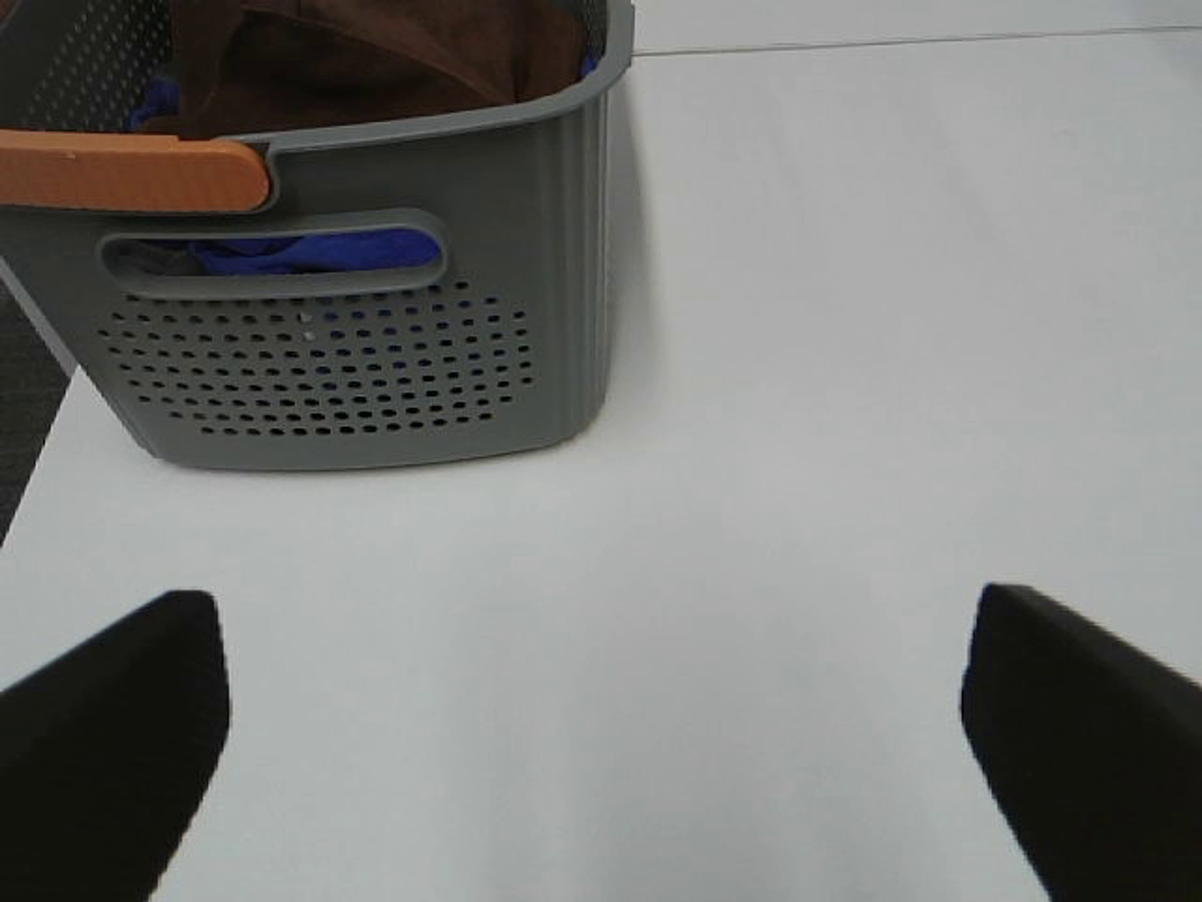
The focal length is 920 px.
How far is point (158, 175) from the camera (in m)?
0.294
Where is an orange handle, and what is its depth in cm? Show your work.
Position in the image: (134, 175)
Opposite edges: (134, 211), (137, 134)
Size in pixels = √((137 - 134)² + (211 - 134)²) = 77 px
True size ≈ 2.5 cm
Depth = focal length × true size / size in pixels = 920 × 2.5 / 77 = 29.9 cm
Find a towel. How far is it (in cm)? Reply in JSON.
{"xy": [355, 66], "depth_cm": 46.0}
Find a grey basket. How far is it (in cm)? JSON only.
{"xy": [355, 356], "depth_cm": 37.5}
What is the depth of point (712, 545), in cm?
41.4
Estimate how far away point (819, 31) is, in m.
0.705
